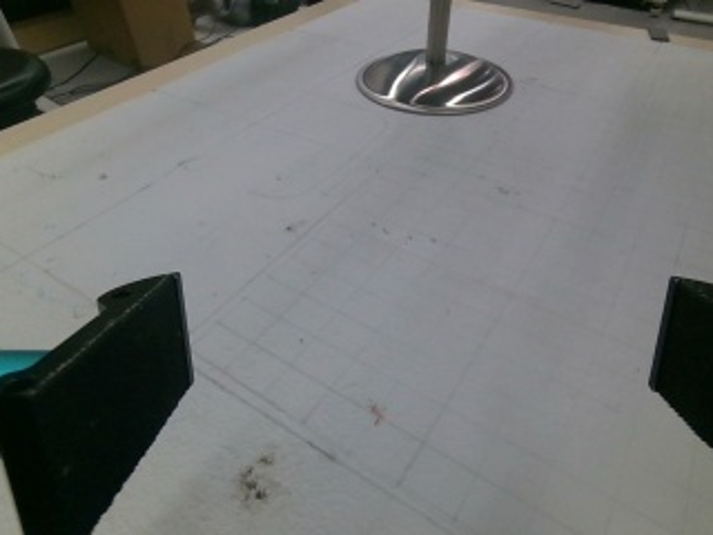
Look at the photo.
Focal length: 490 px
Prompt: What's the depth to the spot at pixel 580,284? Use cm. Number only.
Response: 26.3

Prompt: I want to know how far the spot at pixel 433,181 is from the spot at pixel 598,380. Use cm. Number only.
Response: 17.5

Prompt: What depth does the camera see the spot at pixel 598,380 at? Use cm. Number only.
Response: 21.8

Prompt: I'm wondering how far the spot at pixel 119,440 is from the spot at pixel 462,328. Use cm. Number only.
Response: 19.2

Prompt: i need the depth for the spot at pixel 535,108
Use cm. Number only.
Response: 42.2

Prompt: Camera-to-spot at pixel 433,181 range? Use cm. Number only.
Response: 33.9

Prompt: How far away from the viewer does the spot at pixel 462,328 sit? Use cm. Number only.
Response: 24.2

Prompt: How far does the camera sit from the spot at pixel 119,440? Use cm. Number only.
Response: 7.1

